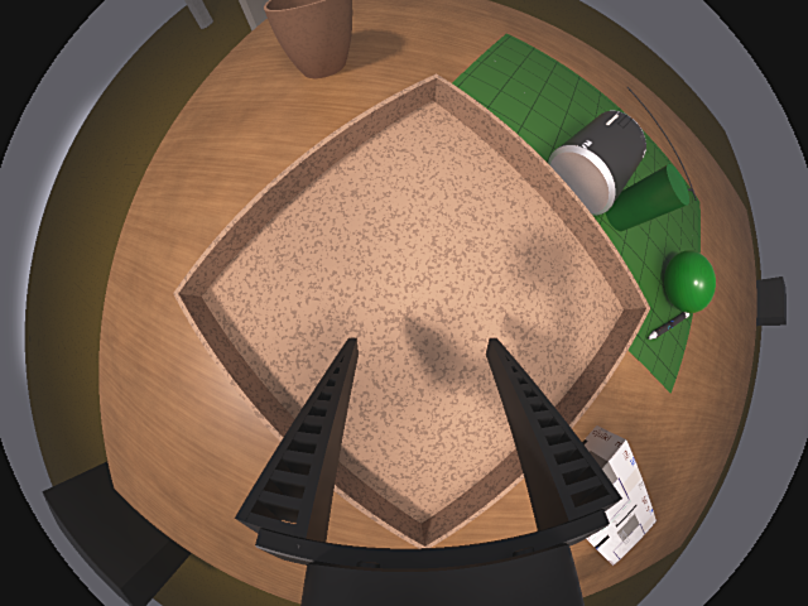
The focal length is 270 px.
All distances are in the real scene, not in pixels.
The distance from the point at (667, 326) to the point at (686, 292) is 50 millimeters.
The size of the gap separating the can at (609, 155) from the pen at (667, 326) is 145 millimeters.
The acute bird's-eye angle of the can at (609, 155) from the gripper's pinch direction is 42 deg.
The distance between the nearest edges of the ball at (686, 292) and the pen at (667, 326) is 14 millimeters.
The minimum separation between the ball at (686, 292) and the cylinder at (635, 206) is 64 millimeters.
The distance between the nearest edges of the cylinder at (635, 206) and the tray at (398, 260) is 52 millimeters.
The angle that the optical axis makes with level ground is 86 deg.
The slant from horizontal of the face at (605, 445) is 90 deg.
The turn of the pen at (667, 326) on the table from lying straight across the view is 13 deg.
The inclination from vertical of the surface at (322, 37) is 6 deg.
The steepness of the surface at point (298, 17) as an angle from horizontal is 89 deg.
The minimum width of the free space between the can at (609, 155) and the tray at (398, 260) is 11 millimeters.
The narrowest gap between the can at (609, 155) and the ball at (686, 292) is 104 millimeters.
